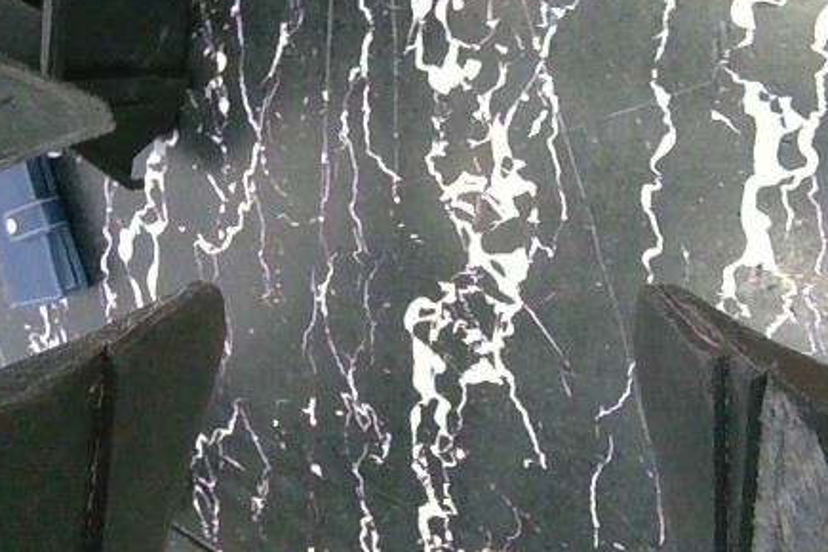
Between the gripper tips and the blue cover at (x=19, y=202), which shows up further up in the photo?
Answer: The blue cover at (x=19, y=202).
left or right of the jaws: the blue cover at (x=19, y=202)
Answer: Left.
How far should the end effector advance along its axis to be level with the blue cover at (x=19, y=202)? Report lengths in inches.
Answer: 8.8 inches.
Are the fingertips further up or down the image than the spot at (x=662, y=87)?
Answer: Down.
